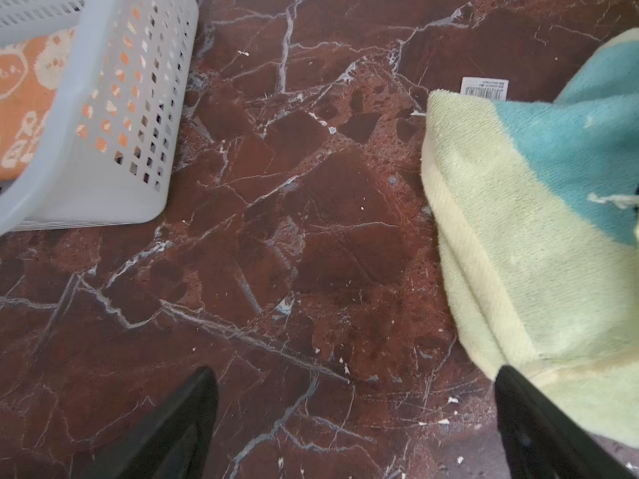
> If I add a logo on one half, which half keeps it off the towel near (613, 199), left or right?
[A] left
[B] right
A
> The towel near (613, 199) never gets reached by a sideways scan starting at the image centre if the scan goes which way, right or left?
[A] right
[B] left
B
